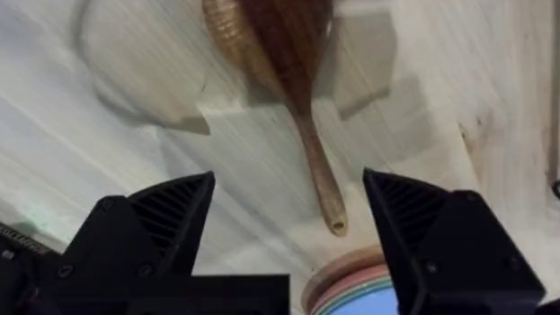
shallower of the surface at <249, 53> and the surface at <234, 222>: The surface at <249, 53>.
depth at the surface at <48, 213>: 10 in.
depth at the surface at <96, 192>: 10 in.
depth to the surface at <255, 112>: 9 in.
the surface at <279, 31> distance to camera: 7 in.
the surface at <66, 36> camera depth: 7 in.
